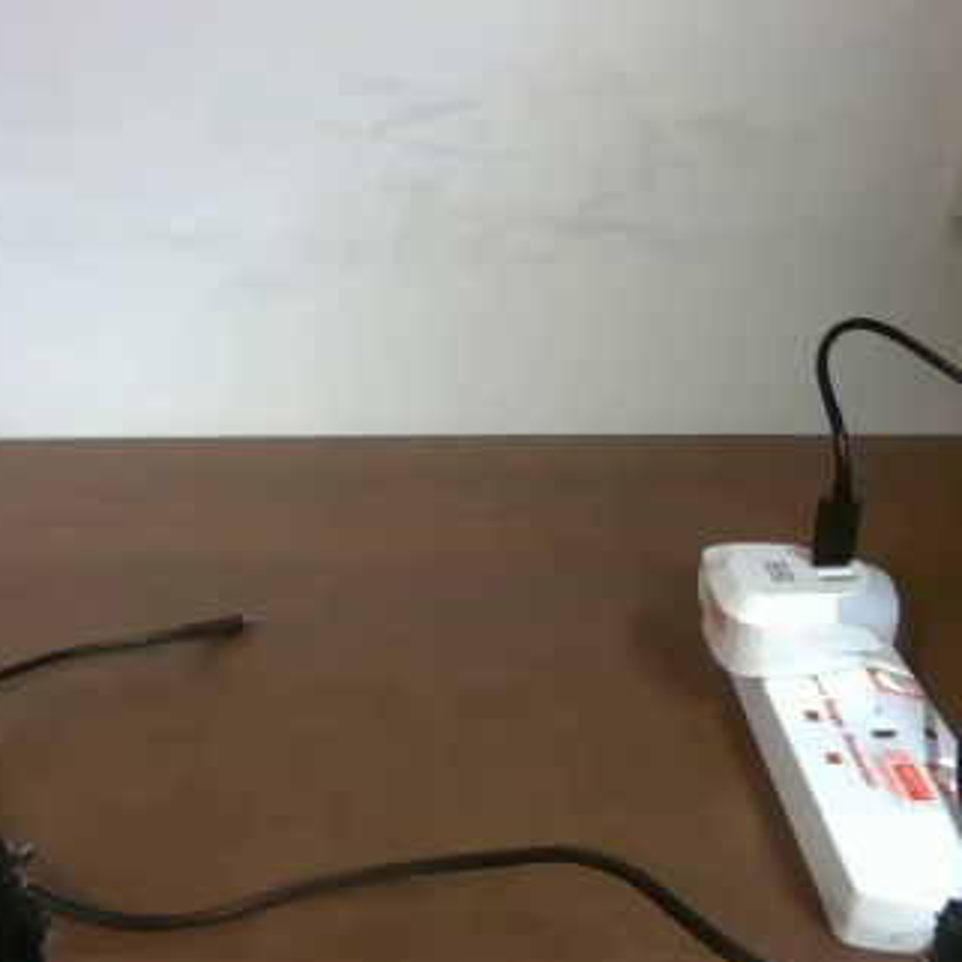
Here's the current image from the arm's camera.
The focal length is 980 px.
I need to move sideways to line up with the socket at <858, 744>, and the move is 4.8 in to the right.
Moving straight along its axis, the tool tip reaches the level of the socket at <858, 744> after 8.0 in.
